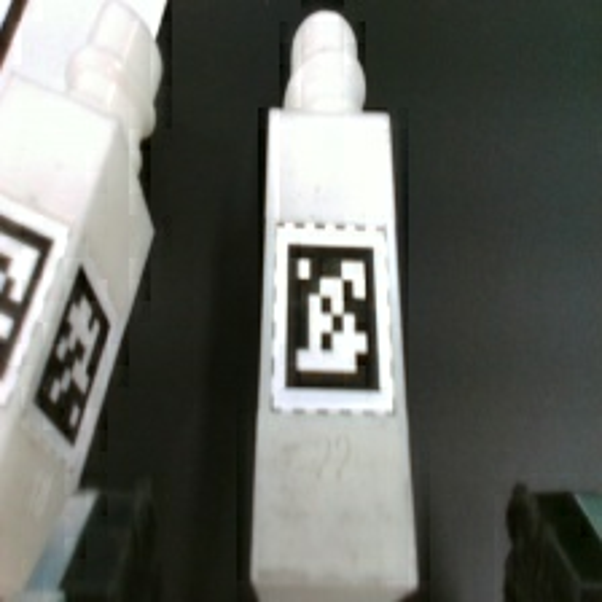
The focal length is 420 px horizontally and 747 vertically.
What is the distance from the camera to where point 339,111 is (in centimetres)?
10.9

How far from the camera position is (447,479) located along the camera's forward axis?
0.12 m

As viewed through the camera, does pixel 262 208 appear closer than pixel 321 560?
No

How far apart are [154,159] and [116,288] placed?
0.03 meters

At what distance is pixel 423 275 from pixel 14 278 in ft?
0.35

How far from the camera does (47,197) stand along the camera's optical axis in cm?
9.7

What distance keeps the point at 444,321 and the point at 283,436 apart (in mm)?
64

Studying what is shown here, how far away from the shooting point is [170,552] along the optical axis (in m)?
0.11

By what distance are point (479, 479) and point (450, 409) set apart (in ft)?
0.04

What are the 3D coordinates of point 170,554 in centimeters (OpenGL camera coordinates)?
(-3.4, -3.6, -10.7)

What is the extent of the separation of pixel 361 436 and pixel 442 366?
0.05 m

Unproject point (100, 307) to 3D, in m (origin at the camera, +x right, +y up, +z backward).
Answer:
(-0.052, -0.002, -0.109)

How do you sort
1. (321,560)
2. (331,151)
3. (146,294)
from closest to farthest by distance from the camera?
(321,560) < (331,151) < (146,294)

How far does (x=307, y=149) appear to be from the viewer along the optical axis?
0.344ft

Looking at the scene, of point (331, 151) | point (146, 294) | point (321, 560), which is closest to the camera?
point (321, 560)

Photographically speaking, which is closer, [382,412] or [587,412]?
[382,412]

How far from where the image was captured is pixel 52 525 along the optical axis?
0.332 ft

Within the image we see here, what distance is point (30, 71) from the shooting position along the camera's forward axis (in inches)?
5.64

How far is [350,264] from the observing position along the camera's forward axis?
0.10m

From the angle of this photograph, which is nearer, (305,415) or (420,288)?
(305,415)

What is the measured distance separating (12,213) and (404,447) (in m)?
0.09

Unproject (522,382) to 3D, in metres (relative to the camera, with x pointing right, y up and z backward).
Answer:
(0.063, -0.014, -0.123)

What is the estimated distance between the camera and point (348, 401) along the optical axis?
88 millimetres
